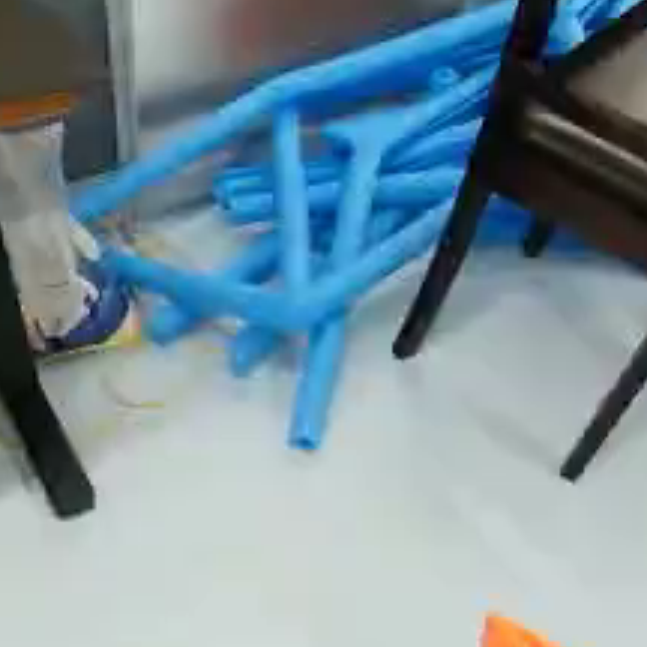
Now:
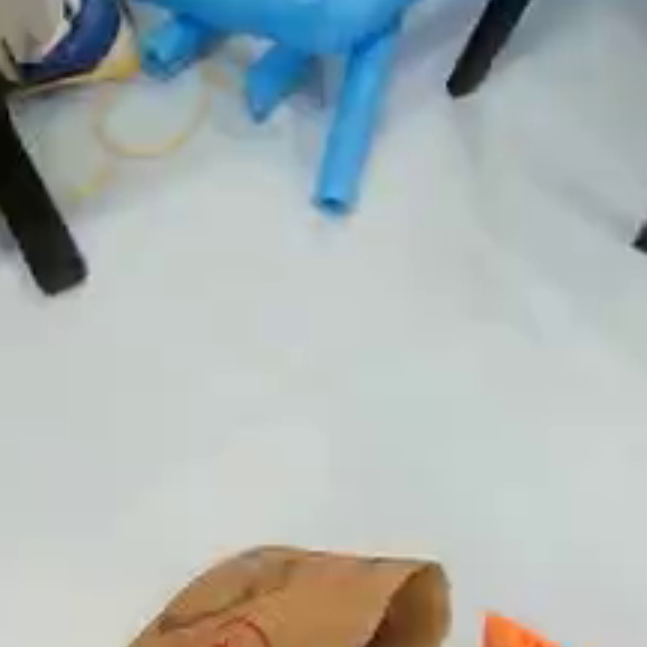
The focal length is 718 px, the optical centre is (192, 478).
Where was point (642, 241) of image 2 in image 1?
[566, 471]
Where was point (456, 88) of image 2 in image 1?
[400, 353]
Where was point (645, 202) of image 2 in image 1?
[565, 440]
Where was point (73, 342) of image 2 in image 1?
[81, 560]
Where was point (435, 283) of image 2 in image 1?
[394, 507]
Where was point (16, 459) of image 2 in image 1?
out of view
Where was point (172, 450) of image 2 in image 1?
out of view
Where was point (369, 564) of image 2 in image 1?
out of view
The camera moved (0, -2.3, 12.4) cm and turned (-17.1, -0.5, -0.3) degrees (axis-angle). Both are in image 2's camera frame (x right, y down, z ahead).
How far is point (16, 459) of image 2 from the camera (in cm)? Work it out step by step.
Same point in image 1: out of view, so can't triangulate
Depth ≈ 87.7 cm
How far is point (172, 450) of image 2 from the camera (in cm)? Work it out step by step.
Same point in image 1: out of view, so can't triangulate
Depth ≈ 88.2 cm
